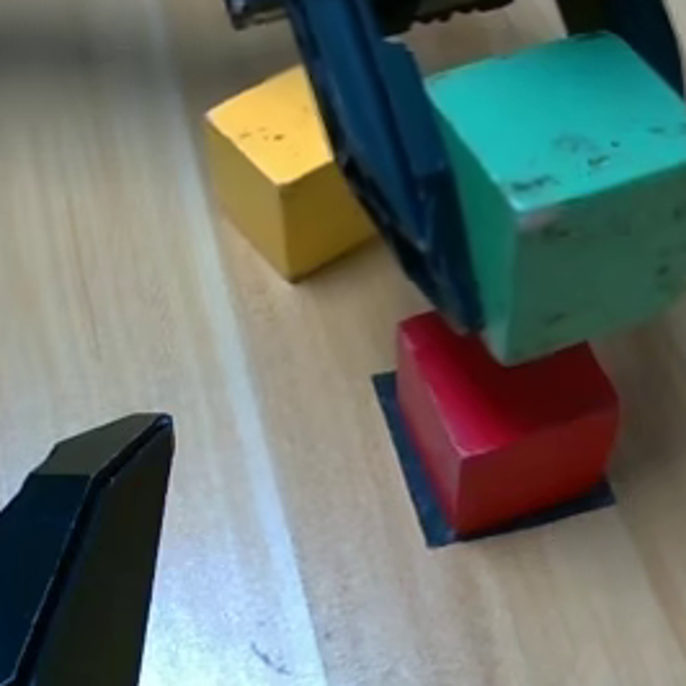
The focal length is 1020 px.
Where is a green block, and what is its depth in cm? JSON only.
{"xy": [586, 166], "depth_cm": 18.0}
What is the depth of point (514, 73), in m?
0.20
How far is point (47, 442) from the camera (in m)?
0.27
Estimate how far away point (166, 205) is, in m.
0.32
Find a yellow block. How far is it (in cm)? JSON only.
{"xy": [282, 192], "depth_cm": 27.0}
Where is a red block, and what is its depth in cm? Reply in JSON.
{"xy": [511, 442], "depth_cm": 22.5}
